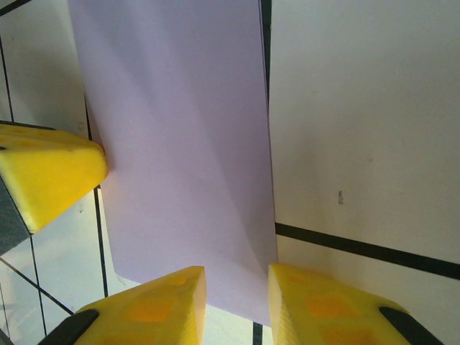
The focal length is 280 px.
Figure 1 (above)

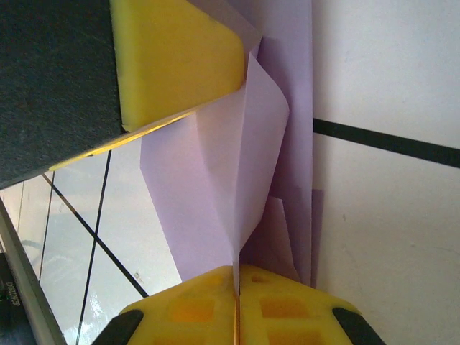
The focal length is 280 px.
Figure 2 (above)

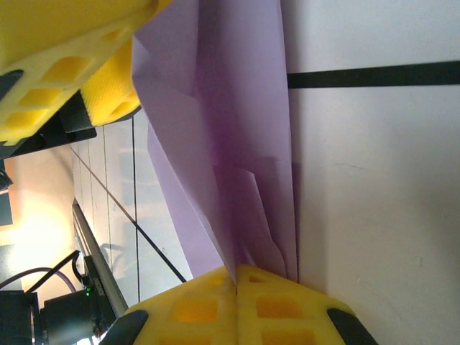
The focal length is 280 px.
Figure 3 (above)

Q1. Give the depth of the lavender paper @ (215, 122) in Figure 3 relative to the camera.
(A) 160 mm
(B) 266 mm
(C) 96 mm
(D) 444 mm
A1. C

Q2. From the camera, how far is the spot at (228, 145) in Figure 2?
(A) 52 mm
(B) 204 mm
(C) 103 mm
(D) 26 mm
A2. C

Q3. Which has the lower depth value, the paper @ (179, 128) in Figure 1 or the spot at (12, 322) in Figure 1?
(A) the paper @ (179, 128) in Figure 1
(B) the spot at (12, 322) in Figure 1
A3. A

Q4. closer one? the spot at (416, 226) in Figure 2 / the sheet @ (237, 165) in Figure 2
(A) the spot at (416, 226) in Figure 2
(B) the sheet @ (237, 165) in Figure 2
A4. A

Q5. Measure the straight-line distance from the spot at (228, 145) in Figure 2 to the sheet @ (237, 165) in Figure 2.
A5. 9 mm

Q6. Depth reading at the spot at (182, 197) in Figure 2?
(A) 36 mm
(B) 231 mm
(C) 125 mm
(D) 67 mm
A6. C

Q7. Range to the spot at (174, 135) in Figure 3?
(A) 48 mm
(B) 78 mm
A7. B

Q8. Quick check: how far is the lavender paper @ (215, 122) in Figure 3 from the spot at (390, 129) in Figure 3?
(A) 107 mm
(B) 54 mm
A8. B

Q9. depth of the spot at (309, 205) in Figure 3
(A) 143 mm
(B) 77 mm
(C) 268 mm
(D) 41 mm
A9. B

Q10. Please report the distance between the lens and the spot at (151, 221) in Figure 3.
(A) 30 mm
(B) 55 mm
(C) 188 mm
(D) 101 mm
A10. C

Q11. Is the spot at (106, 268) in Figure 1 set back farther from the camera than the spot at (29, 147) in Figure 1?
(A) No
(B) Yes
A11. B

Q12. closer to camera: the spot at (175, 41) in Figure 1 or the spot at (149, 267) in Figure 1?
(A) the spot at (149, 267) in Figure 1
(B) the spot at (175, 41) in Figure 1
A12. B

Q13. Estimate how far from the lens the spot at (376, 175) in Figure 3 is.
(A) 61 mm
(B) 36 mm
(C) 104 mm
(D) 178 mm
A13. A

